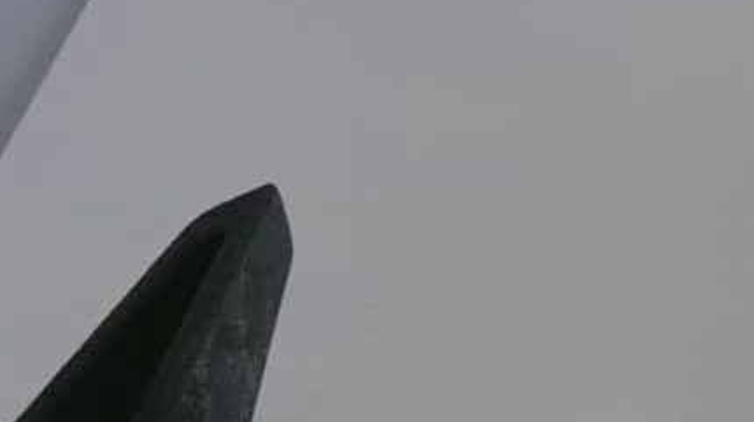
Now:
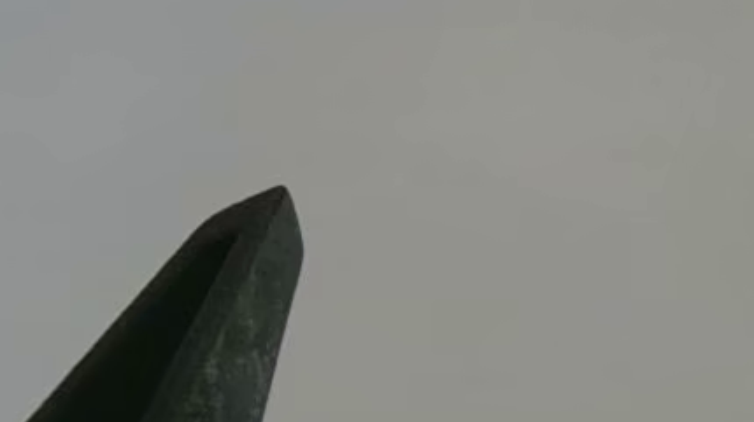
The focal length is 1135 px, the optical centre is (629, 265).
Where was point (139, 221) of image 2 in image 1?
[367, 91]
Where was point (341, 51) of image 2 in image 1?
out of view
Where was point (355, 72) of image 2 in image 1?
out of view
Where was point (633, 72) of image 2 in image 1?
out of view
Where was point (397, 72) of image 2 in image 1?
out of view
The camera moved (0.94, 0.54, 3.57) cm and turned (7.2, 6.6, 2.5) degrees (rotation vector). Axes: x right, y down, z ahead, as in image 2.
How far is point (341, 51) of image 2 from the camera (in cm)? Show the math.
Same point in image 1: out of view, so can't triangulate
Estimated depth ≈ 32.7 cm
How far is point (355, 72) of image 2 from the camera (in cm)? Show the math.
Same point in image 1: out of view, so can't triangulate
Estimated depth ≈ 31.9 cm
